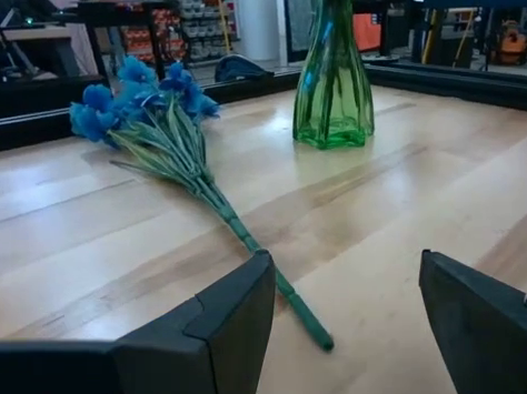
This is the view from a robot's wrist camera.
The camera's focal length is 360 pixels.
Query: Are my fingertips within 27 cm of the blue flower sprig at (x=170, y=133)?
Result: Yes
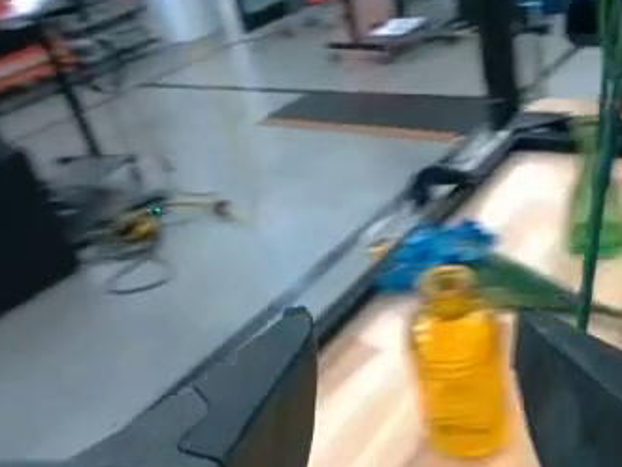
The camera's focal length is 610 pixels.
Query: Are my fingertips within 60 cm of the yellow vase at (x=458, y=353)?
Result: Yes
